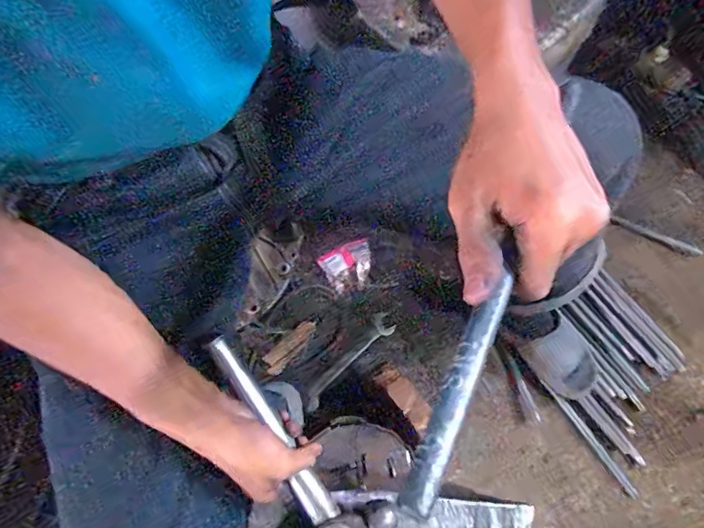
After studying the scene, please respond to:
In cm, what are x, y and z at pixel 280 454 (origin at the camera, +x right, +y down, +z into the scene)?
(-6.0, 16.0, 39.9)

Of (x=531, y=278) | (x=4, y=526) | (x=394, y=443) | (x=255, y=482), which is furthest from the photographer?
(x=4, y=526)

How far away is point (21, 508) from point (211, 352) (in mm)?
728

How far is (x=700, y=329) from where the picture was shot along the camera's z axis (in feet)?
3.07

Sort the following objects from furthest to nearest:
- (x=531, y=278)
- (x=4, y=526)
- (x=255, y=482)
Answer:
1. (x=4, y=526)
2. (x=255, y=482)
3. (x=531, y=278)

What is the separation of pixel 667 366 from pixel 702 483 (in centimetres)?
20.8

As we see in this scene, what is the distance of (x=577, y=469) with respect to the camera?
0.84m

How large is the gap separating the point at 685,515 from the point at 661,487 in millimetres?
58

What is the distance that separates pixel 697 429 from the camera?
2.909 feet

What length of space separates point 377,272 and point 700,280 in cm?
65.7

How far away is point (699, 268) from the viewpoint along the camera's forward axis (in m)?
0.98

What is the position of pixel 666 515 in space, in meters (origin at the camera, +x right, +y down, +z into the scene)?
(0.549, 0.438, 0.833)

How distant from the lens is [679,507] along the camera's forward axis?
0.84 m

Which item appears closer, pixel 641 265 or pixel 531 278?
pixel 531 278

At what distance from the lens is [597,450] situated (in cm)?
84.0

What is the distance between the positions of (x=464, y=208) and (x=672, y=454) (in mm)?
876

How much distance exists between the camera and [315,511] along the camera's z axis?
460 millimetres

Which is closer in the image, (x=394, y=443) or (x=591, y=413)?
(x=394, y=443)

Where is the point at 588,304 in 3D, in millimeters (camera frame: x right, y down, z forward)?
(451, 77, 911)

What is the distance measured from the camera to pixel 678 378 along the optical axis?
91.4 cm

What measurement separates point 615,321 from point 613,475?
27.5cm

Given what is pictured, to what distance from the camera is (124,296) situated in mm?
420
